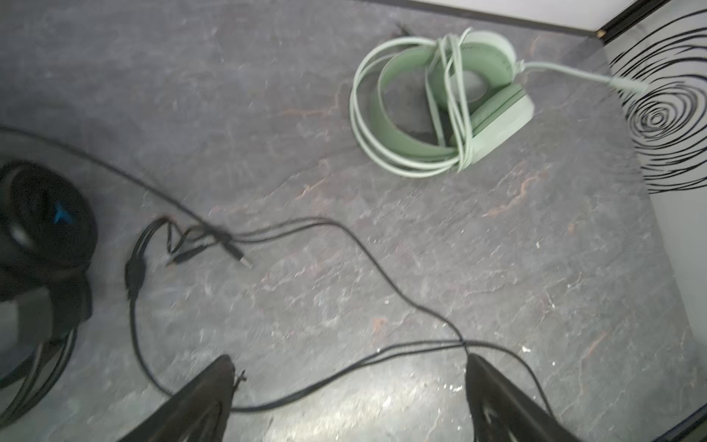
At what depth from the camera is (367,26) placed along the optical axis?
0.369 m

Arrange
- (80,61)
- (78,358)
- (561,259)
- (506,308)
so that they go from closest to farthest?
(78,358)
(80,61)
(506,308)
(561,259)

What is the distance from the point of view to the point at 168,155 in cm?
26.4

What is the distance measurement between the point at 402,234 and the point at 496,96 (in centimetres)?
19.1

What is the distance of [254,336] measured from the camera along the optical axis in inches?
10.21

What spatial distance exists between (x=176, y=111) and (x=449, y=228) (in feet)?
1.194

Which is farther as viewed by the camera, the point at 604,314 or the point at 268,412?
the point at 604,314

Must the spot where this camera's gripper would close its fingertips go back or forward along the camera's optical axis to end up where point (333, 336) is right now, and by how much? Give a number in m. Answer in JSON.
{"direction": "forward", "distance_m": 0.188}

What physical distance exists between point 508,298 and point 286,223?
0.331 m

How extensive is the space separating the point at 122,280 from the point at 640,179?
2.836 ft

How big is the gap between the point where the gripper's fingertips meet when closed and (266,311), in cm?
19.8

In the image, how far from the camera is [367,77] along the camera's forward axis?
1.164 ft

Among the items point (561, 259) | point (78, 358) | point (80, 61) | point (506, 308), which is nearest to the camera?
point (78, 358)

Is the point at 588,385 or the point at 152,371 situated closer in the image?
the point at 152,371

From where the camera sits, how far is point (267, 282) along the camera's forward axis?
10.69 inches

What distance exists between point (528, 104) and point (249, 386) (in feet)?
1.419

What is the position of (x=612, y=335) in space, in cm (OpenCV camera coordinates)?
(43.4, 17.1, 40.8)

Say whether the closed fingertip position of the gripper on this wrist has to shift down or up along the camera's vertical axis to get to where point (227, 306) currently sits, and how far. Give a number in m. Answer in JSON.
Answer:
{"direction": "down", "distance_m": 0.028}

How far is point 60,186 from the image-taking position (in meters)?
0.196

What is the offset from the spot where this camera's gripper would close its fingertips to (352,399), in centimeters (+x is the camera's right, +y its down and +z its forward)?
(0.3, 13.3, 18.3)

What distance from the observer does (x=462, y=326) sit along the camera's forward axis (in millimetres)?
332

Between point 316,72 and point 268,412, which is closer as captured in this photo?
point 268,412

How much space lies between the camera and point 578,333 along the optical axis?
38.9 cm

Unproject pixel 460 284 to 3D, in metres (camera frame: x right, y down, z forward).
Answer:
(0.151, 0.077, 0.341)

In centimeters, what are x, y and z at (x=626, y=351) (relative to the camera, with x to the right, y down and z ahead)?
(46.2, 19.8, 41.2)

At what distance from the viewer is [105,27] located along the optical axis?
0.879 feet

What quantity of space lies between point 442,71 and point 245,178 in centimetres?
27.5
